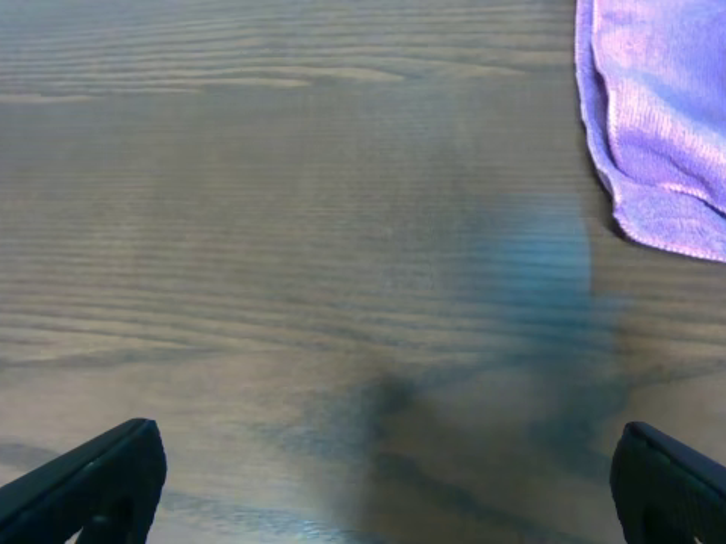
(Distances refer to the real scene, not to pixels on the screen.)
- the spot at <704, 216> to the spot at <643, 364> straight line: 85 mm
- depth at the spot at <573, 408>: 197 mm
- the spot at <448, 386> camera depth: 210 mm
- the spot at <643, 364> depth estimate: 201 mm
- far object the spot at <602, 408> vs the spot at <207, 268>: the spot at <207, 268>
